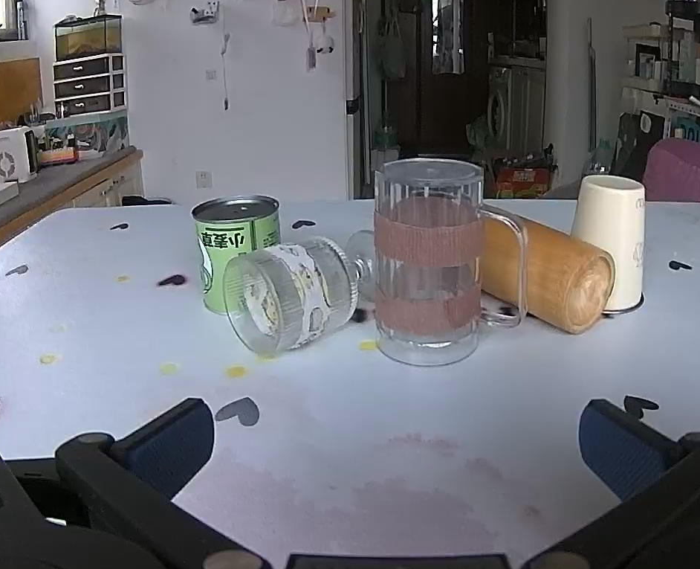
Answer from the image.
foreground pick, pixel (x=302, y=30) vs pixel (x=502, y=352): pixel (x=502, y=352)
nearest to cam (pixel (x=214, y=459)|pixel (x=202, y=16)): pixel (x=214, y=459)
pixel (x=154, y=63) range from camera: 8.2 ft
distance from camera to pixel (x=676, y=62): 4.8 ft
